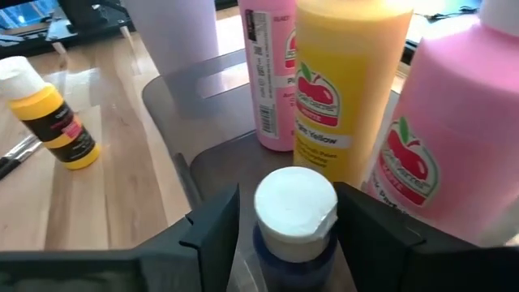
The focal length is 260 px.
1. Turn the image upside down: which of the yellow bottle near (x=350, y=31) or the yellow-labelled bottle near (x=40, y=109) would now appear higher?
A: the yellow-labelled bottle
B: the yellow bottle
A
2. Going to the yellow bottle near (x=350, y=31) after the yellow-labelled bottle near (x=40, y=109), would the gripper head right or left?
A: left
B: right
B
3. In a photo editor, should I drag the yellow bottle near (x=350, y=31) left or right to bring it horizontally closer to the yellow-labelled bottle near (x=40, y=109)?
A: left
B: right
A
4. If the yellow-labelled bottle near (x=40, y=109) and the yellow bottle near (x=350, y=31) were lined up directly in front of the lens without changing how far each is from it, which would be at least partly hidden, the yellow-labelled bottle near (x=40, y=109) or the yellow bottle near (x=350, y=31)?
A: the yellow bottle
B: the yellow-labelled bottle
B
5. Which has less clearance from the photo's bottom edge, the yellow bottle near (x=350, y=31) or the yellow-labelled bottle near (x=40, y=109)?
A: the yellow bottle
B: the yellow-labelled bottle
B
